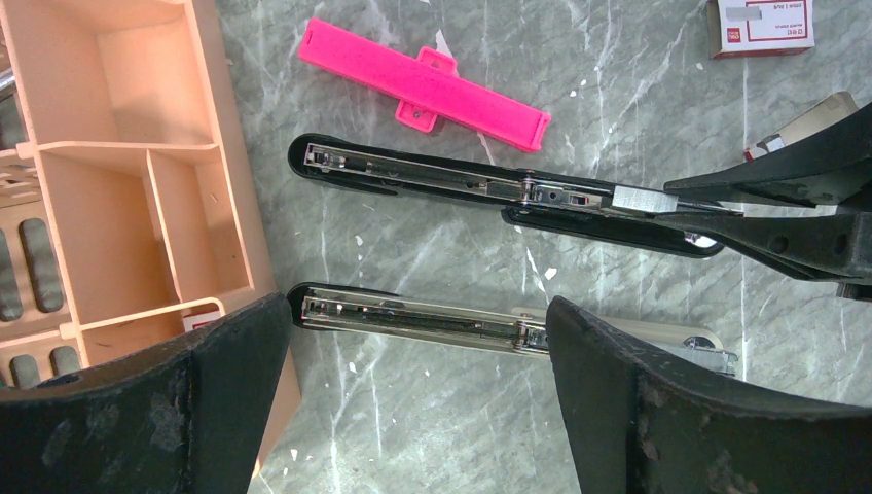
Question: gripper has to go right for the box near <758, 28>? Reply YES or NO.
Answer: YES.

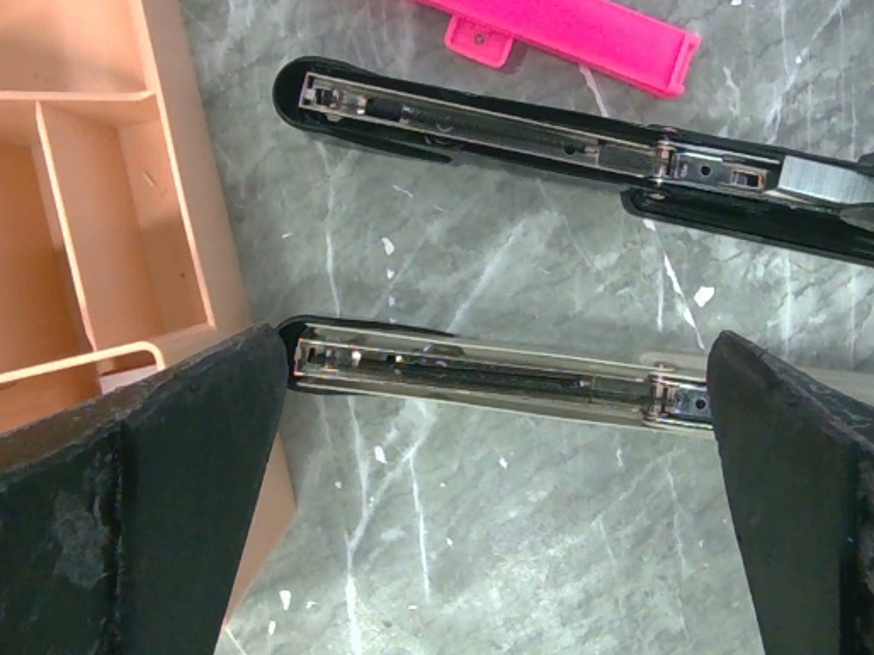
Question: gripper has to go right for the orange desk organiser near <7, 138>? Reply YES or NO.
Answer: NO.

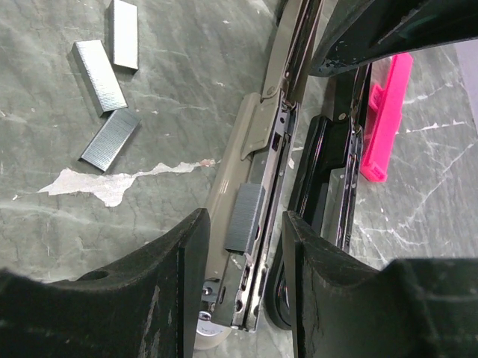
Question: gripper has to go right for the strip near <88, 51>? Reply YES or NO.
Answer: NO.

